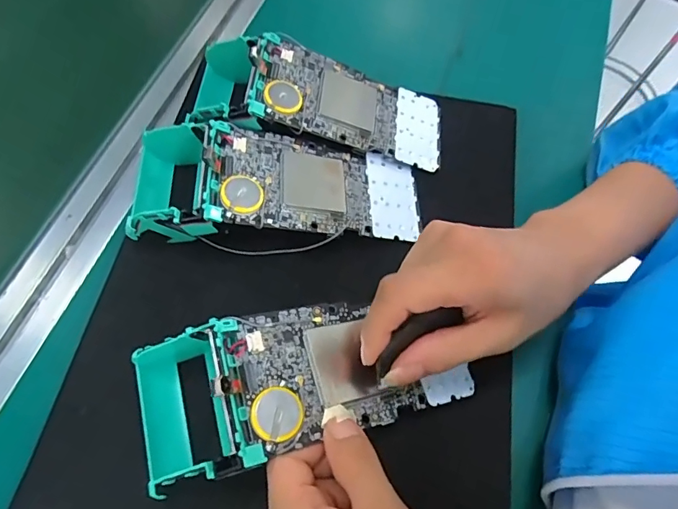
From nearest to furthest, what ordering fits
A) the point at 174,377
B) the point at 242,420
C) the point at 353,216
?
the point at 242,420 < the point at 174,377 < the point at 353,216

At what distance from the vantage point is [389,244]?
29.2cm

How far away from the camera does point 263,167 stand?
282 millimetres

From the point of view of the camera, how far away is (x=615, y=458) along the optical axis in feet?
0.58

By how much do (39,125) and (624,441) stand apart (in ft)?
5.45

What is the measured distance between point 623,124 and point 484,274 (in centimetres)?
19.2

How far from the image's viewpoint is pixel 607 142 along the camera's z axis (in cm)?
32.0

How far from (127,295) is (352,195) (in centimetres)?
15.1

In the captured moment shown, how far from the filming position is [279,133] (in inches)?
11.61

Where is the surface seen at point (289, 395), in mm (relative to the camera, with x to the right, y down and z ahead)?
(-24, 67, 220)

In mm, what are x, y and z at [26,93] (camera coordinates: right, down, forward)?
(-895, -461, 1324)

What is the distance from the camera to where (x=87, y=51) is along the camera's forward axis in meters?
1.27

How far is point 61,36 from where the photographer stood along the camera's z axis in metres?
1.23

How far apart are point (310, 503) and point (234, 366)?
0.07 m

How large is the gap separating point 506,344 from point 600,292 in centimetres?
6.8

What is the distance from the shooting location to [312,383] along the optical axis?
0.752ft

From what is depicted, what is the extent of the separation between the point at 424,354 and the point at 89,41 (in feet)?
4.61

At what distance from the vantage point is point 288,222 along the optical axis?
0.892 ft

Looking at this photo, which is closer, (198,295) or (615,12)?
(198,295)

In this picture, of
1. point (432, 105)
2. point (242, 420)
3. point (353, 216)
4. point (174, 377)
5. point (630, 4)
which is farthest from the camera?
point (630, 4)

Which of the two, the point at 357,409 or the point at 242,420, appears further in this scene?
the point at 357,409

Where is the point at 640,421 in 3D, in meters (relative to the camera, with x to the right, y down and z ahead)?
(0.119, 0.066, 0.182)

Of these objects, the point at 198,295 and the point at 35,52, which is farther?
the point at 35,52
